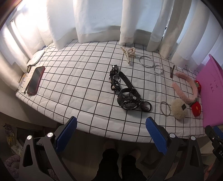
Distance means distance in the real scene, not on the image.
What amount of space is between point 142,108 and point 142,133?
77 mm

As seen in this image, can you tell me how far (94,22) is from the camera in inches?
10.86

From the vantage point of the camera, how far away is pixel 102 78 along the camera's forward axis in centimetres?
29.4

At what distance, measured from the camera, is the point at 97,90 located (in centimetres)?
27.4

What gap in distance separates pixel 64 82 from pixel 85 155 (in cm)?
90.4

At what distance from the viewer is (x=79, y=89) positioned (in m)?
0.276

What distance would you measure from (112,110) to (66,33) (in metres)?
0.474

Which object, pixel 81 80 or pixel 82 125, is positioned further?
pixel 81 80

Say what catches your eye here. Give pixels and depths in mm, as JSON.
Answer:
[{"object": "watch", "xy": [128, 99], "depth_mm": 209}]

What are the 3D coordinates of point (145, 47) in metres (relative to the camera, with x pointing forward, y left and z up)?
(0.377, -0.180, 0.238)

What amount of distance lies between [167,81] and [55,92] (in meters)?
0.439

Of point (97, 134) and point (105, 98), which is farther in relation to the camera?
point (105, 98)

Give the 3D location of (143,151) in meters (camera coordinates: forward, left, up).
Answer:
(0.788, -0.381, -0.689)

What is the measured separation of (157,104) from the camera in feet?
0.830

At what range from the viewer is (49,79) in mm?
297

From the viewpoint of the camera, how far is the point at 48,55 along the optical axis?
366mm

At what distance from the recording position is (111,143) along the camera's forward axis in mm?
810

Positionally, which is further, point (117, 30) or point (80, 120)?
point (117, 30)
